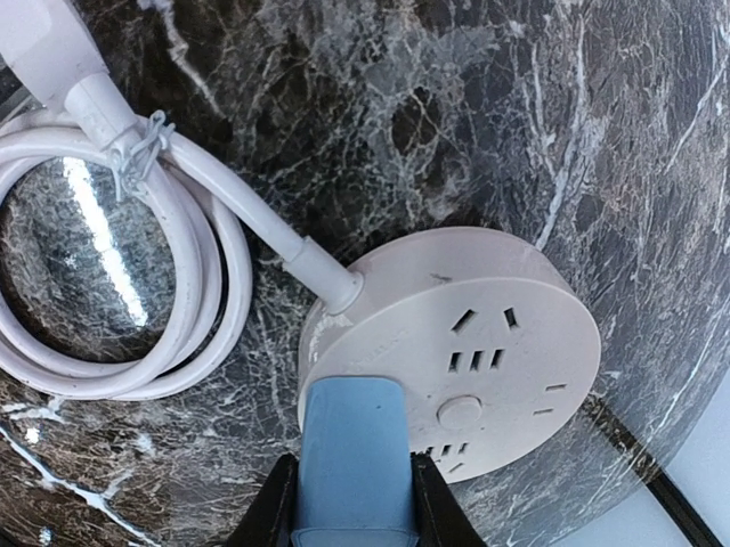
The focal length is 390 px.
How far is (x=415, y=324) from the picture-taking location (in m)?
0.093

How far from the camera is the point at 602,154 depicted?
12.6 cm

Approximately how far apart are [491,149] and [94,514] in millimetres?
258

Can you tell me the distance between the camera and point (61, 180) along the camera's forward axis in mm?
87

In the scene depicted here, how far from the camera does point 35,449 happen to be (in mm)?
126

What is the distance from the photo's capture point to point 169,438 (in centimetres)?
13.9

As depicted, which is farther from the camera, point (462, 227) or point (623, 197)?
point (623, 197)

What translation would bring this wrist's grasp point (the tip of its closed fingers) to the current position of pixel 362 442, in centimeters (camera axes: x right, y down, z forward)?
(0.1, -1.3, -1.0)

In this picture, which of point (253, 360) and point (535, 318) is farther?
point (253, 360)

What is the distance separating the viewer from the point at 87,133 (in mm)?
67

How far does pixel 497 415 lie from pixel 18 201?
0.535 ft

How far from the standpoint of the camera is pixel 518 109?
110mm

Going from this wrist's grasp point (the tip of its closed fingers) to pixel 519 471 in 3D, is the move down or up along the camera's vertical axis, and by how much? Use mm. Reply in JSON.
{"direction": "down", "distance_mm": 83}

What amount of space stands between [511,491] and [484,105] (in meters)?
0.266

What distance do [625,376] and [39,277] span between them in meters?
0.311

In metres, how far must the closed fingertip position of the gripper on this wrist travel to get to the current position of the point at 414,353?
0.035

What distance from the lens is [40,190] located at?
8.5 centimetres

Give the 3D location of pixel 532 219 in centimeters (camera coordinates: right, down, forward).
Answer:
(6.5, -2.0, 13.1)

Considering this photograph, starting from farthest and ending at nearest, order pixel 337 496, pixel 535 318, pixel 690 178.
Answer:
pixel 690 178 > pixel 535 318 > pixel 337 496

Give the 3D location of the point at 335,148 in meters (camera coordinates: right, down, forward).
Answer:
(-0.005, -0.035, 0.104)

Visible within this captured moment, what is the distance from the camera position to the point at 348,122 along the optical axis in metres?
0.101

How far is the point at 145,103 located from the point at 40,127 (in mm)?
29

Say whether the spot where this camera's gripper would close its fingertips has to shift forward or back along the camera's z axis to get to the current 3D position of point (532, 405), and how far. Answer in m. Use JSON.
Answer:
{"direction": "forward", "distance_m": 0.021}

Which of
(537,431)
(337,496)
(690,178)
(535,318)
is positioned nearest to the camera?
(337,496)

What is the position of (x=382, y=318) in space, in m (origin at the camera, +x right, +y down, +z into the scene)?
(0.007, 0.010, 0.092)

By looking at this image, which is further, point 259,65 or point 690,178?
point 690,178

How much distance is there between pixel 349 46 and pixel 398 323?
2.86 inches
